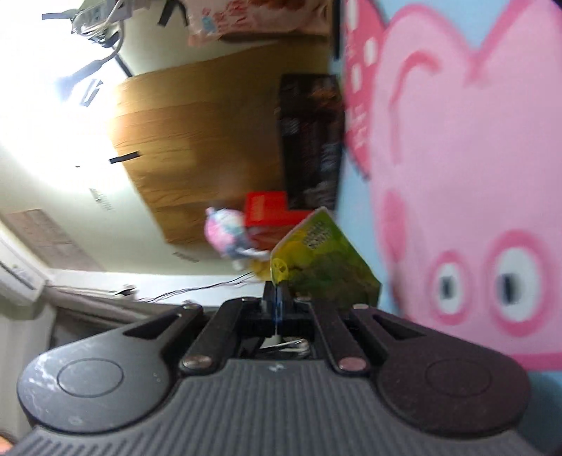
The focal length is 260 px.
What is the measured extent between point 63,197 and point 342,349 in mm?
1077

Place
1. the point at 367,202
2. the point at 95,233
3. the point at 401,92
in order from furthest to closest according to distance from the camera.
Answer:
the point at 95,233
the point at 367,202
the point at 401,92

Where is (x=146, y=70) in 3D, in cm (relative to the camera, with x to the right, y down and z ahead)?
(-25.7, -30.9, 41.7)

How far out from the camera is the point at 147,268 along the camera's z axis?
44.69 inches

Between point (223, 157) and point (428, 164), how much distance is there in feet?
1.773

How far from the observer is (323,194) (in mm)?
405

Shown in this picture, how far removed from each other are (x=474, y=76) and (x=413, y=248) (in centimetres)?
10.3

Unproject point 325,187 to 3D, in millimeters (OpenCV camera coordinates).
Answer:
(78, -55, 391)

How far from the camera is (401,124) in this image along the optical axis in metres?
0.138

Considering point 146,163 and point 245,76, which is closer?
point 245,76

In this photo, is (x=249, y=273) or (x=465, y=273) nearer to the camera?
(x=465, y=273)

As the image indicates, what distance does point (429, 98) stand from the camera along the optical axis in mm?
100

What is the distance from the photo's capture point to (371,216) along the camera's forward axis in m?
0.225

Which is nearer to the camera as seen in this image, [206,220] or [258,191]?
[258,191]

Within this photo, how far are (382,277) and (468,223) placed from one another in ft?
0.393

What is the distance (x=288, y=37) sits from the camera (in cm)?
37.5

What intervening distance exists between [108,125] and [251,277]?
828mm

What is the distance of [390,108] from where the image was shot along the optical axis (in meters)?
0.152

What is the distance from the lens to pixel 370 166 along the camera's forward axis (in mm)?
215

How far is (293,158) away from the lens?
0.350 m

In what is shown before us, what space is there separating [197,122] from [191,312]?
0.517 m

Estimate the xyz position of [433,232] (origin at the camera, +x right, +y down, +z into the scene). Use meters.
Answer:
(0.080, 0.005, 0.115)

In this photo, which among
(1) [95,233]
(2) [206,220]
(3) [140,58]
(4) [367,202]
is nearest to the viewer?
(4) [367,202]
